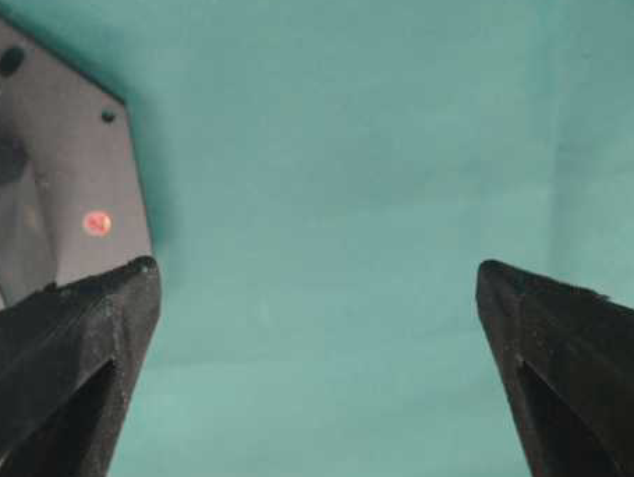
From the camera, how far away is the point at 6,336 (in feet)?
0.378

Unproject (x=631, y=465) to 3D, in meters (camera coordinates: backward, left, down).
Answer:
(-0.104, -0.037, 0.027)

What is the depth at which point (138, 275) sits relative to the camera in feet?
0.496

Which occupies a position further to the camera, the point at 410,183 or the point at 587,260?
the point at 587,260

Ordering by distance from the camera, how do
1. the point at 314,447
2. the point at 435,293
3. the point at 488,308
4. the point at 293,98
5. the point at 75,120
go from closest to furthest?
the point at 488,308, the point at 75,120, the point at 293,98, the point at 435,293, the point at 314,447

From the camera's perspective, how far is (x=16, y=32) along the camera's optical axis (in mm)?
322

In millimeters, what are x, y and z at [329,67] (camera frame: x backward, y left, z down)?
(-364, -5, -70)

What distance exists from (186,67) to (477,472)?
0.884ft

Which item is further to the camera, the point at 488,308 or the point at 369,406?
the point at 369,406

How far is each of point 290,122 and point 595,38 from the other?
13.4 cm

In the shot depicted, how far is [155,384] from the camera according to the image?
0.423m

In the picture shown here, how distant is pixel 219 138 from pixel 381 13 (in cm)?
8.4

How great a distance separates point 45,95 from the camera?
0.335m

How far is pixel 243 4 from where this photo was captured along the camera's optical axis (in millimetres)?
347

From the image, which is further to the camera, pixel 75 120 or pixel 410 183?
pixel 410 183

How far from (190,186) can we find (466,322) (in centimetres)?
15.2

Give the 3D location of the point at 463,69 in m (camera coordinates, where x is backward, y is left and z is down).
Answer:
(-0.372, -0.061, -0.071)

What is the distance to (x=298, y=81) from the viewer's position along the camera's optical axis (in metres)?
0.365

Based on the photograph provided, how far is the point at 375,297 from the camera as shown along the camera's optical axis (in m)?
0.418

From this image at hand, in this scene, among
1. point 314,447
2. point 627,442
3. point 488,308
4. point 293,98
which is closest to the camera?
point 627,442

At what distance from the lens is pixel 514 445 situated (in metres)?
0.475

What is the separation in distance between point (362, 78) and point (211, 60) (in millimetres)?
63

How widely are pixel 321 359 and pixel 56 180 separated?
153 millimetres
